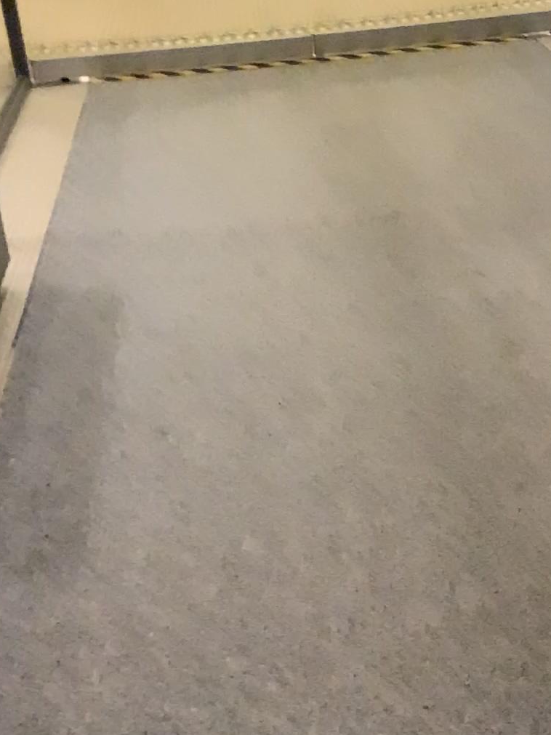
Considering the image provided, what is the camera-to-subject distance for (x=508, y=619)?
1.95 meters

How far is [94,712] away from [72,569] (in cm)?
37

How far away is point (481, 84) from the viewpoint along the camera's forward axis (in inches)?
186

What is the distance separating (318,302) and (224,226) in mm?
674

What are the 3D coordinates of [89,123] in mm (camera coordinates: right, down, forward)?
(-760, -998, 4726)

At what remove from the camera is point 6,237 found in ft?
12.1

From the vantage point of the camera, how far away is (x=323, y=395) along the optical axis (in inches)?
105

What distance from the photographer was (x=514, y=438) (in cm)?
242

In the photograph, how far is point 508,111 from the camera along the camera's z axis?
4.38 m

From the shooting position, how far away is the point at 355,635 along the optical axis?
196cm

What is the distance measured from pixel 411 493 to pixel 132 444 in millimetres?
639

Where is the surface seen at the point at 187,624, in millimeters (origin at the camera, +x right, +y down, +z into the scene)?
(-150, 440, 2033)

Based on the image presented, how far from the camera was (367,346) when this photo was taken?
112 inches

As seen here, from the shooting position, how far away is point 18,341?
9.97 feet

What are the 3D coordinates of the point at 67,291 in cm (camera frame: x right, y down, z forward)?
(-59, -21, 330)
